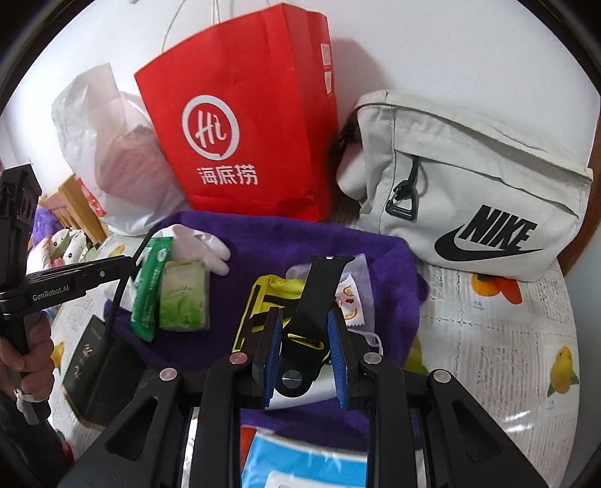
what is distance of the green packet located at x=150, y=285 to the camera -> Measured from the camera, the green packet located at x=150, y=285 is 8.8 inches away.
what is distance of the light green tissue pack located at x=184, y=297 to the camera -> Measured from the camera, the light green tissue pack located at x=184, y=297 is 8.4 inches away.
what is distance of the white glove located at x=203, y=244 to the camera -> Measured from the camera, the white glove located at x=203, y=244 is 10.5 inches away.
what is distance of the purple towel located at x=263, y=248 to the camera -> Measured from the camera, the purple towel located at x=263, y=248 is 11.3 inches away.
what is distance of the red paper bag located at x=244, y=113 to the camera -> Measured from the camera, the red paper bag located at x=244, y=113 is 7.6 inches away.
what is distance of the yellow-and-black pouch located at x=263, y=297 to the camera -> Measured from the camera, the yellow-and-black pouch located at x=263, y=297 is 7.9 inches away.
